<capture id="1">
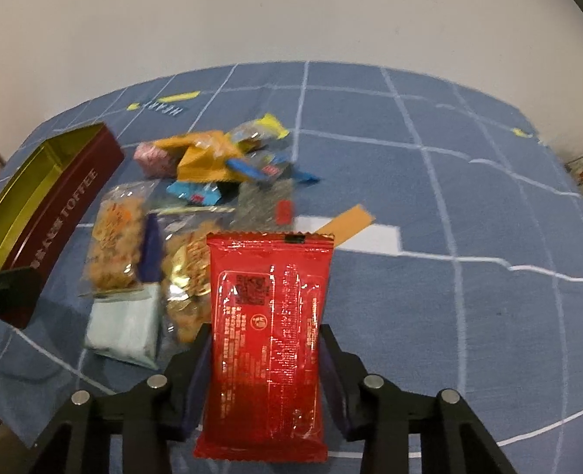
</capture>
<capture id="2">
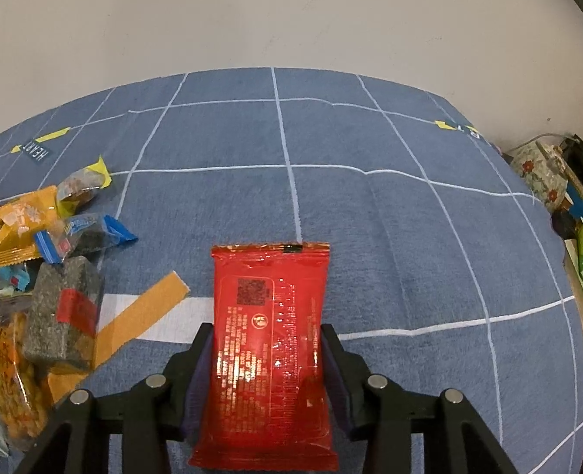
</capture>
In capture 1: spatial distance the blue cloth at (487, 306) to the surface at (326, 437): 133mm
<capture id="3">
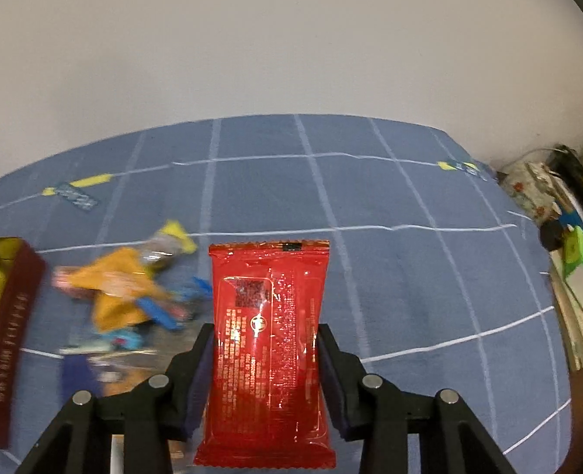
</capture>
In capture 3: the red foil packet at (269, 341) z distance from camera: 105mm
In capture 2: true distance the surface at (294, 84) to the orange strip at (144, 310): 310mm
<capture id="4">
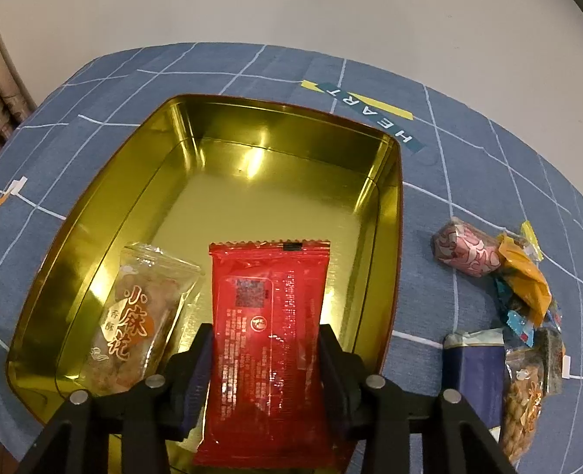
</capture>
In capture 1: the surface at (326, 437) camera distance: 109mm
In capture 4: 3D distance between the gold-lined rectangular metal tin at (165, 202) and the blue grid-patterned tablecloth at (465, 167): 291mm
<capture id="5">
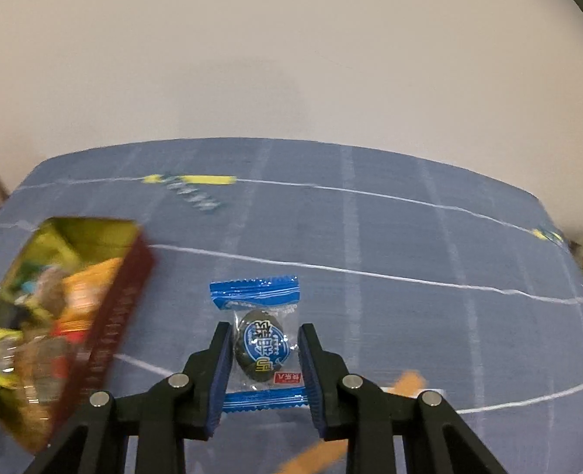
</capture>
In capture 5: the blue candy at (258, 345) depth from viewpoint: 100mm
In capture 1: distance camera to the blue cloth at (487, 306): 143mm
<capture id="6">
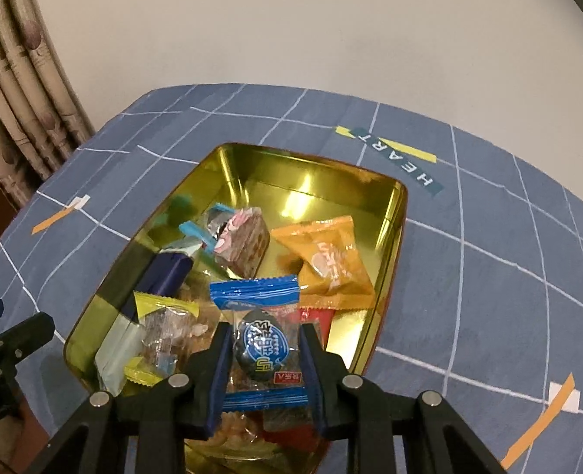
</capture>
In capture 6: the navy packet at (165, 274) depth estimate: 163mm
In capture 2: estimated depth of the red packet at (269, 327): 107mm
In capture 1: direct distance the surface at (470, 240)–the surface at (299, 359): 160mm
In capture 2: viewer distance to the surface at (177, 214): 162mm
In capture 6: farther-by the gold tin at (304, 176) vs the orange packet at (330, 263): 67mm
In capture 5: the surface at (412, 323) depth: 207mm
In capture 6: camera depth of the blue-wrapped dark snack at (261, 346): 100mm
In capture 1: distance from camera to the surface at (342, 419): 66mm
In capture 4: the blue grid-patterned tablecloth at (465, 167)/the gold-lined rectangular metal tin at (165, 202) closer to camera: the gold-lined rectangular metal tin
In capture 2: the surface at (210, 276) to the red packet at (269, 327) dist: 49mm
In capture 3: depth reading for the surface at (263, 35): 299mm
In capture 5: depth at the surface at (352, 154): 388mm
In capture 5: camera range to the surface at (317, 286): 232mm
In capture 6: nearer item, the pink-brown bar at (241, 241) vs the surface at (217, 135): the pink-brown bar at (241, 241)
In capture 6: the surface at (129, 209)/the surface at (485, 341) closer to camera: the surface at (485, 341)
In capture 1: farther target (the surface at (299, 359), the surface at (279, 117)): the surface at (279, 117)
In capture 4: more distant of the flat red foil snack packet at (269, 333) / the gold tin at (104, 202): the gold tin
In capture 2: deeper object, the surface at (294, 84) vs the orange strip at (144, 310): the surface at (294, 84)
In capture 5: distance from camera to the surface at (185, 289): 227mm
